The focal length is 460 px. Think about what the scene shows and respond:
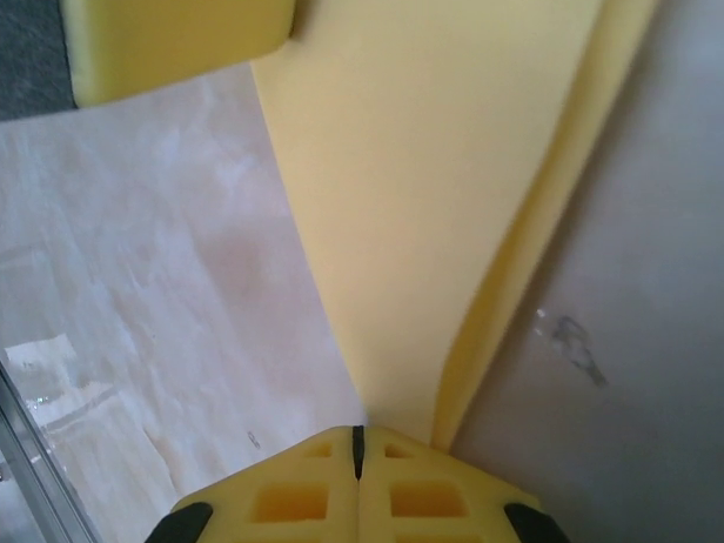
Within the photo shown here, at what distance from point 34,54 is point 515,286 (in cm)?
7.8

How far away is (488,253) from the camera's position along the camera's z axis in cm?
7.3

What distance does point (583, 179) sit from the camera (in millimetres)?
63

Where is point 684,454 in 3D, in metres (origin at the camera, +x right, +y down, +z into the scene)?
(0.043, 0.024, 0.060)

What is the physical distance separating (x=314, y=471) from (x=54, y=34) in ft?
0.24

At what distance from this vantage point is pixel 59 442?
21.9 centimetres

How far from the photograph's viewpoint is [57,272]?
18.8cm

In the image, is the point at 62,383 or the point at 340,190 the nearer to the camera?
the point at 340,190

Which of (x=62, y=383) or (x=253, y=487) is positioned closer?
(x=253, y=487)

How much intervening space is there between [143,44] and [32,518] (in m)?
0.32

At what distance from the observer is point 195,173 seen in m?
0.12

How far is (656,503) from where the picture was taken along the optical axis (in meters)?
0.06

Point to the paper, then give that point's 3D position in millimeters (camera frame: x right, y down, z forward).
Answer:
(429, 192), at (11, -13, 78)

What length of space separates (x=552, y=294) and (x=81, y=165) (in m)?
0.16

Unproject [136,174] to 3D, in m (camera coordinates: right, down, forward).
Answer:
(-0.067, -0.029, 0.137)

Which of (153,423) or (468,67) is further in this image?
(153,423)

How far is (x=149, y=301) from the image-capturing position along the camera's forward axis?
0.469ft

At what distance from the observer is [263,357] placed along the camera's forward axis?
112 mm
